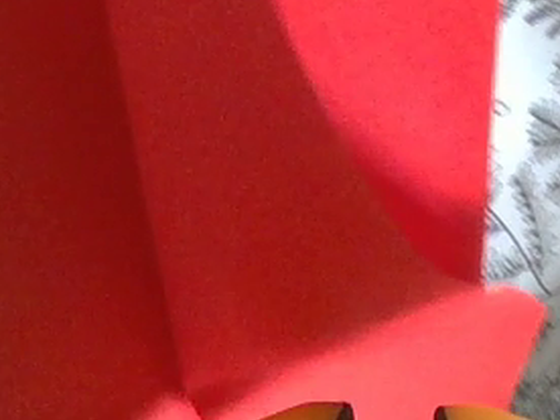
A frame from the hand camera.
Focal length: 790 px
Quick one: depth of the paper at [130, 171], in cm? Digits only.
8.9
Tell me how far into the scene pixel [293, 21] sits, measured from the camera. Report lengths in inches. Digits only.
3.7
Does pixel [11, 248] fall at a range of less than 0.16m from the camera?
yep
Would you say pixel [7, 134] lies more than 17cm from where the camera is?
nope
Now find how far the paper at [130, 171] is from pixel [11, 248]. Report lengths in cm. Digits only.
1.4
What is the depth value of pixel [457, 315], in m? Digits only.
0.134
